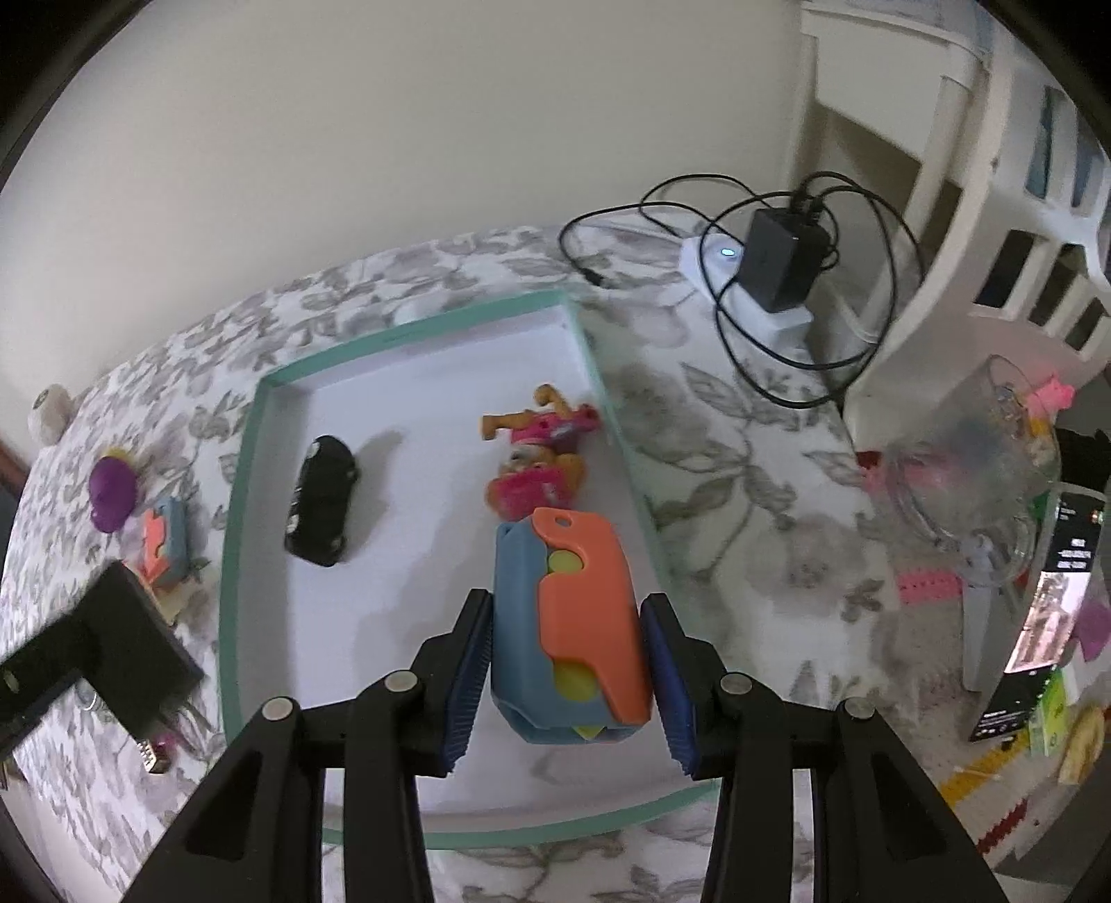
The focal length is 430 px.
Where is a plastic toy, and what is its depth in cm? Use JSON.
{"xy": [569, 678], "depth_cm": 9.6}
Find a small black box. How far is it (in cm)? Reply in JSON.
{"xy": [784, 249], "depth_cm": 20.2}
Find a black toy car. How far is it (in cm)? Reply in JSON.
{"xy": [314, 537], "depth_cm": 19.1}
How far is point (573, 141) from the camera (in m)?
0.313
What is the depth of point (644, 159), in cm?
33.3
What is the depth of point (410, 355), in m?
0.272
